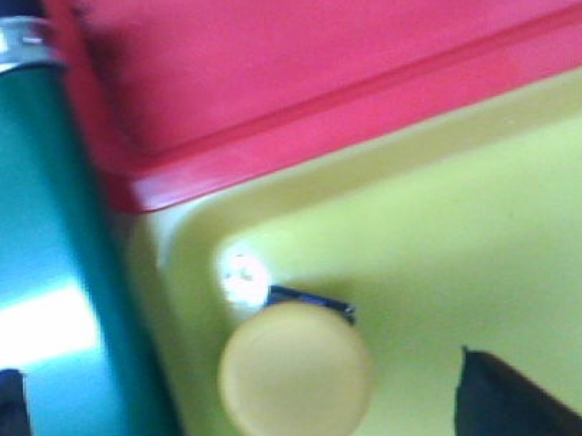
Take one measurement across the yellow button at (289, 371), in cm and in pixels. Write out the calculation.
Physical size ≈ 3.7 cm
Edges: (223, 353), (369, 393)
Size in pixels = √((369 − 223)² + (393 − 353)²) = 151 px
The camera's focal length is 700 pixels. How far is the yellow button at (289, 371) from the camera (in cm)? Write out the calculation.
Distance = focal length × physical size ÷ size in pixels = 700 × 3.7 ÷ 151 = 17.2 cm
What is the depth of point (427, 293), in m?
0.247
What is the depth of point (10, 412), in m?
0.105
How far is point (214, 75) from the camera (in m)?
0.254
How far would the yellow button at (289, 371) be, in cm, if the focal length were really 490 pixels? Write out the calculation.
Distance = focal length × physical size ÷ size in pixels = 490 × 3.7 ÷ 151 = 12.0 cm
